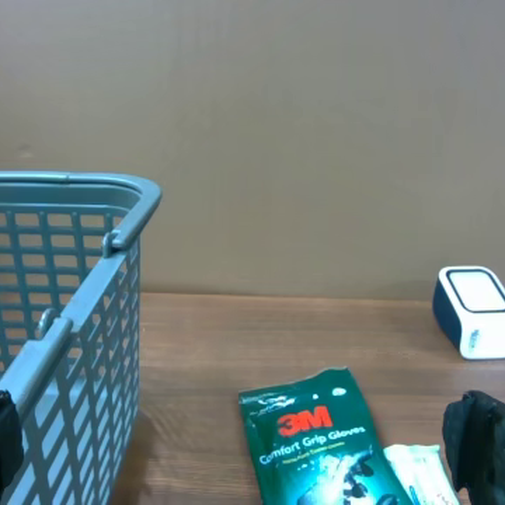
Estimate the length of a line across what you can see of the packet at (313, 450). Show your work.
Physical size ≈ 12.9 cm
Edges: (253, 467), (377, 434)
Size in the image = sqrt((377 - 253)^2 + (467 - 434)^2) = 128 px
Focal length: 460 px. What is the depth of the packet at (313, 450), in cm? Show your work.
Depth = focal length * physical size / size in the image = 460 * 12.9 / 128 = 46.4 cm
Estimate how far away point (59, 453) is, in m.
0.264
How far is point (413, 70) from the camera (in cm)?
61.9
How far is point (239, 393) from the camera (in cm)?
57.4
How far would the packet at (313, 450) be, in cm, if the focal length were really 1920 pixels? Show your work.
Depth = focal length * physical size / size in the image = 1920 * 12.9 / 128 = 193.5 cm
